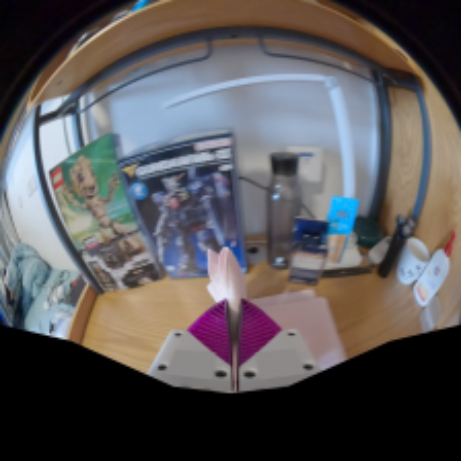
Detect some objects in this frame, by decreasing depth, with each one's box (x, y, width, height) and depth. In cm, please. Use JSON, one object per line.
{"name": "gray water bottle", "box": [268, 152, 32, 118], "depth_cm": 30.9}
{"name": "pink paper sheet", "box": [251, 290, 95, 80], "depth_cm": 30.0}
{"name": "blue packet", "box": [327, 196, 33, 67], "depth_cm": 29.4}
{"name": "gundam model kit box", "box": [49, 134, 112, 156], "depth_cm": 28.4}
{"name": "gundam model kit box", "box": [119, 132, 128, 146], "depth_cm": 27.9}
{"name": "white desk lamp", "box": [163, 74, 199, 196], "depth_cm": 23.5}

